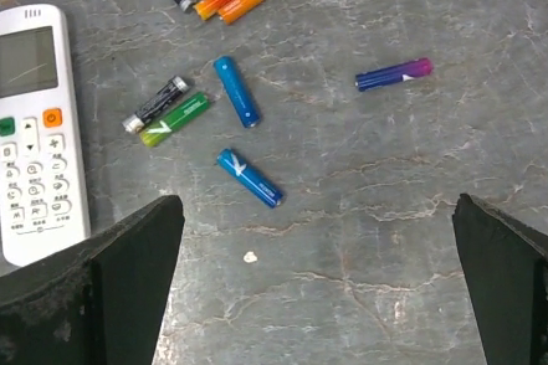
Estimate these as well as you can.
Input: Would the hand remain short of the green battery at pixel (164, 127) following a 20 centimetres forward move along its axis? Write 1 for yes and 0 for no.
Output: 0
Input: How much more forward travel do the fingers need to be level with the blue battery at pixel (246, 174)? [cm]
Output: 8.0
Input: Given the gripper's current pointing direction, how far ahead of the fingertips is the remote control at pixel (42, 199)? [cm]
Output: 6.4
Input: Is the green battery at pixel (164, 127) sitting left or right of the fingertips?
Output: left
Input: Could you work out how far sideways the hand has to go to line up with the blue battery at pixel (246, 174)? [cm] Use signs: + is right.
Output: -3.9
